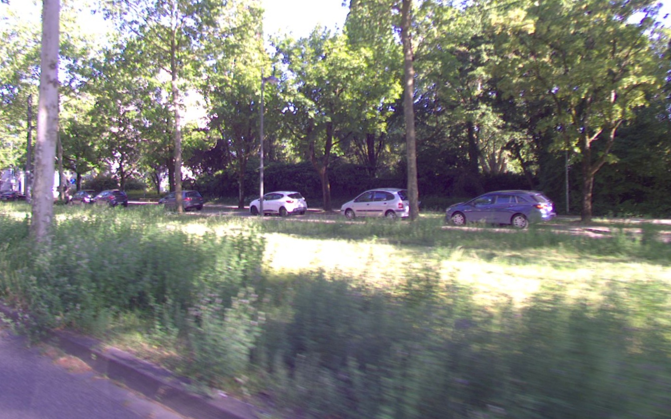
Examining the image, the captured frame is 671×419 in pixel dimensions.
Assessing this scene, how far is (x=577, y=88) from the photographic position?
2174cm

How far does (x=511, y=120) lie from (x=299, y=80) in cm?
1393

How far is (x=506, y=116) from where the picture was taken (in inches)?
1194

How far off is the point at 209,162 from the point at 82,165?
13.2 meters

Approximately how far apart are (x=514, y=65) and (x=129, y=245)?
19.8 m

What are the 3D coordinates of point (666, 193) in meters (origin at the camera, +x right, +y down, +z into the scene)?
(16.71, -0.83, 26.13)

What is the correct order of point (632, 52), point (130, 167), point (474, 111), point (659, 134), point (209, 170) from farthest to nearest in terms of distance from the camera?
point (209, 170) → point (130, 167) → point (474, 111) → point (659, 134) → point (632, 52)

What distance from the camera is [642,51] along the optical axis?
2165 cm

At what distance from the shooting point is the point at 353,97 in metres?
29.5

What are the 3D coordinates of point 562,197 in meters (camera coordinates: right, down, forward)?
(13.24, -0.72, 29.89)

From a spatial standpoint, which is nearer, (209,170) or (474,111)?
(474,111)

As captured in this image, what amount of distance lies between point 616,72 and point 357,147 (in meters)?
27.0

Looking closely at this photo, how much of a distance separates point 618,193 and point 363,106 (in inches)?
566

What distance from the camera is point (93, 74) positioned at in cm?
3205

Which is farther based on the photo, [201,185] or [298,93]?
[201,185]

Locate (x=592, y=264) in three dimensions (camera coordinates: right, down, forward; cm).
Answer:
(464, 95, 936)

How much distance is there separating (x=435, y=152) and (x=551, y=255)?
97.6 feet

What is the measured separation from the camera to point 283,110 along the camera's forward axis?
30.7m

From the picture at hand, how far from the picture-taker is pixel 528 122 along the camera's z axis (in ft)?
100

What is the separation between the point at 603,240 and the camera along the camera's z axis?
486 inches

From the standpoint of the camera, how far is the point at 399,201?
2448cm

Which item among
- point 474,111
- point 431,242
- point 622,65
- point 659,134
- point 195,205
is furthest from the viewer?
point 195,205

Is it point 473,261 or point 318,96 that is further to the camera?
point 318,96
